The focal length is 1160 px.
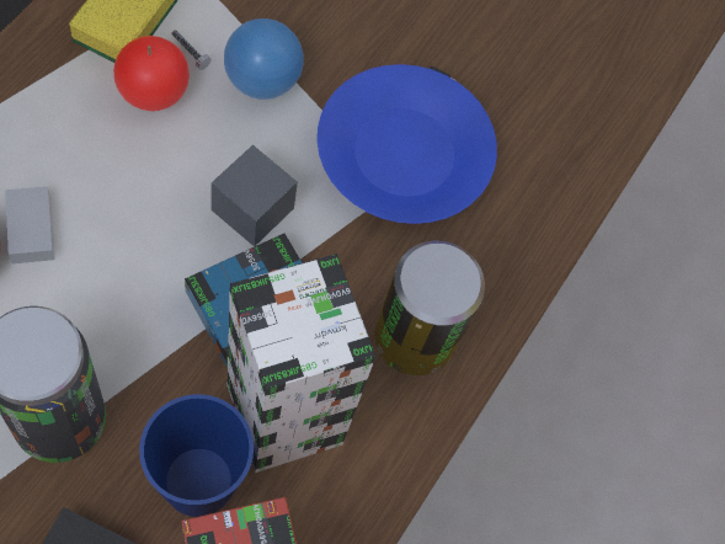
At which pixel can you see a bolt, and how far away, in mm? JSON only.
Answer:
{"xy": [200, 58], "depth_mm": 1010}

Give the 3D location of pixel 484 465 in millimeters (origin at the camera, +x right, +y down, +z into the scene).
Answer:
(176, 280, 1679)

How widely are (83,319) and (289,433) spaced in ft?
0.701

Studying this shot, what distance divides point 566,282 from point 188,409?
3.579ft

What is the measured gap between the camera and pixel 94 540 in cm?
82.0

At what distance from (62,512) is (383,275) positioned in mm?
317

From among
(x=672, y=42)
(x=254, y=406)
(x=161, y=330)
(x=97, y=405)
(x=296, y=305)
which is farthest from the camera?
(x=672, y=42)

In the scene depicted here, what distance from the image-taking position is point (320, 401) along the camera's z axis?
764mm

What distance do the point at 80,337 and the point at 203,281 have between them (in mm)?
160

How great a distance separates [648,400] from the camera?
1.749 m

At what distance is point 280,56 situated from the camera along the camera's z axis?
3.159 ft

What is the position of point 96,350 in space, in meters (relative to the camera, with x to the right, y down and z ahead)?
(-0.208, 0.061, 0.909)

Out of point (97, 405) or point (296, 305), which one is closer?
point (296, 305)

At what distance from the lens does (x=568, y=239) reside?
0.996 meters

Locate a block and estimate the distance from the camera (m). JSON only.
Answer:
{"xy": [30, 224], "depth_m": 0.924}

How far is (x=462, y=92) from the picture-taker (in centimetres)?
101.9

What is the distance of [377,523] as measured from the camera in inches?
34.64

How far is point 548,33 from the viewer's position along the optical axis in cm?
108.0

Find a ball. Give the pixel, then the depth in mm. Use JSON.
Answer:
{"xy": [264, 58], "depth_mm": 959}
